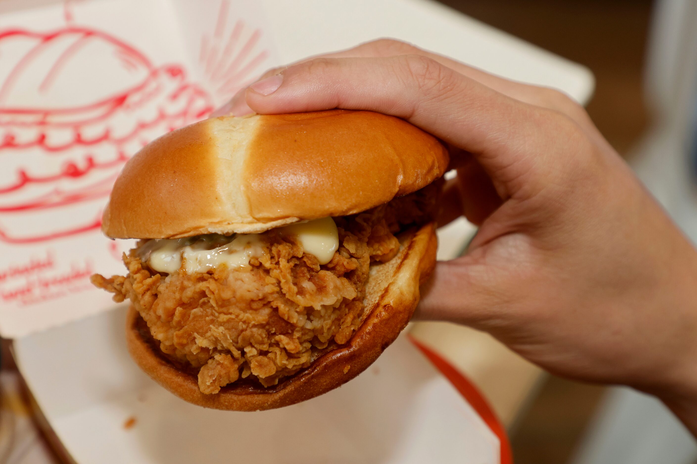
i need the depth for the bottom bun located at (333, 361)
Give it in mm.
234 millimeters
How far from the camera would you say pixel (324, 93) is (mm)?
237 millimeters
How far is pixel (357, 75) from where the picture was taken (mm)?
240 millimeters
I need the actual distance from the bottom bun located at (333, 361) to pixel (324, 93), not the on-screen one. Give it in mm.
79 millimeters
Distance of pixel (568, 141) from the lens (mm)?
255 millimeters
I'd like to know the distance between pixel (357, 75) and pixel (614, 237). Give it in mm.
103 millimeters
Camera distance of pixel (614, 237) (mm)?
267 millimeters
